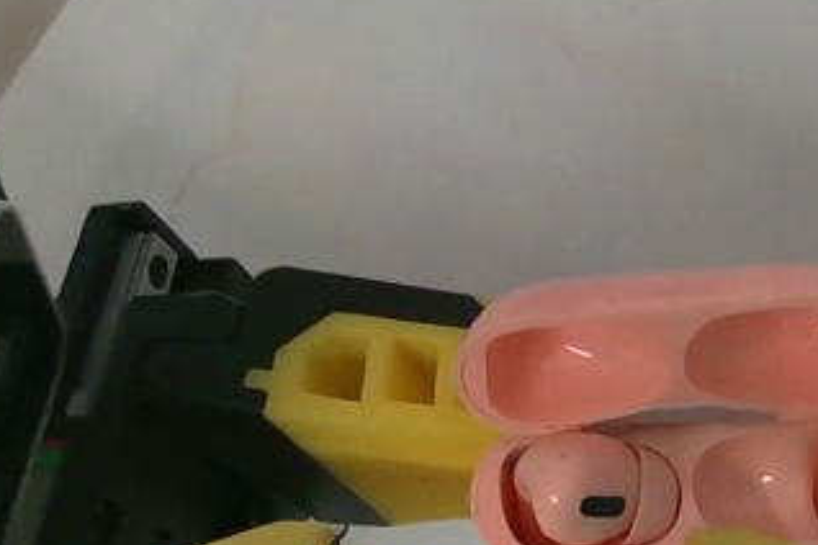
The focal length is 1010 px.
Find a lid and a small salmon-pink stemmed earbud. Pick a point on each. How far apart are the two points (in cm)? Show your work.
Lid: at (788, 340), depth ≈ 13.8 cm
Small salmon-pink stemmed earbud: at (592, 492), depth ≈ 13.8 cm
Offset in the image plane ≈ 3.4 cm
Depth offset = 13.8 - 13.8 = 0.0 cm
Straight-line distance = √(offset in the image plane² + depth offset²) = √(3.4² + 0.0²) = 3.4 cm
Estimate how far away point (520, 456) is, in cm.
14.7
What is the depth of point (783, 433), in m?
0.140
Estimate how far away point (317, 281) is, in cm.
16.5
